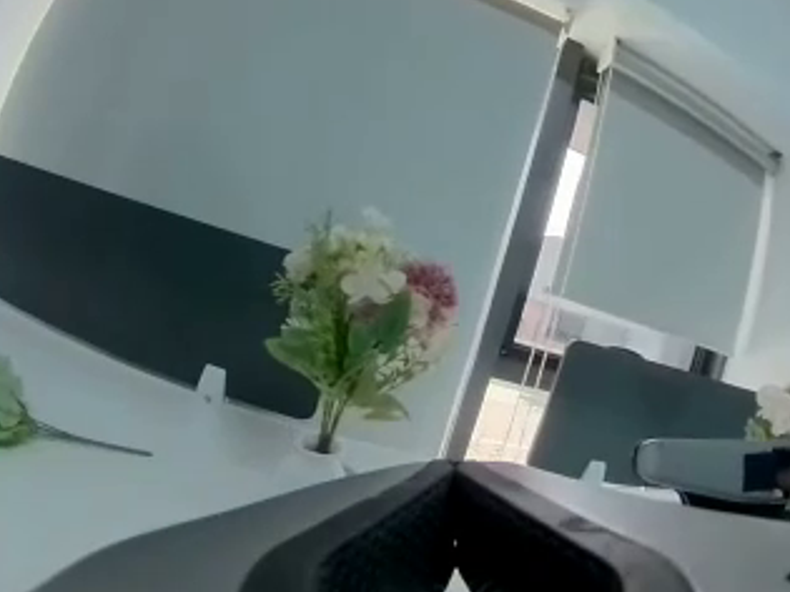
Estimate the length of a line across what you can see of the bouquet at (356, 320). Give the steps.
True size ~ 15.4 cm
Opposite edges: (278, 357), (449, 278)
Apparent size = sqrt((449 - 278)**2 + (357 - 278)**2) = 188 px
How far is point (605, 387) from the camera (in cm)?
59.3
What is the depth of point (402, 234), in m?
0.723
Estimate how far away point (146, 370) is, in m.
0.479
